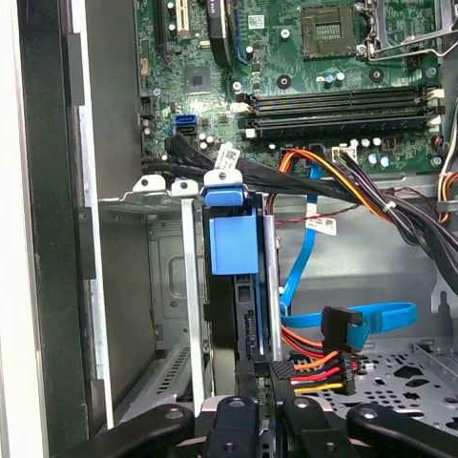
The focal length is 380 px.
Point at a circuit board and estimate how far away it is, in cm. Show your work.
Location: (302, 42)
Endpoints: (139, 87), (403, 87)
Size in the image = 403 - 139 = 264 px
Actual size: about 21.3 cm
Depth = focal length * actual size / size in the image = 380 * 21.3 / 264 = 30.7 cm
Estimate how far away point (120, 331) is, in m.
0.238
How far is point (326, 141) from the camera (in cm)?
30.2
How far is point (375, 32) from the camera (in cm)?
30.1
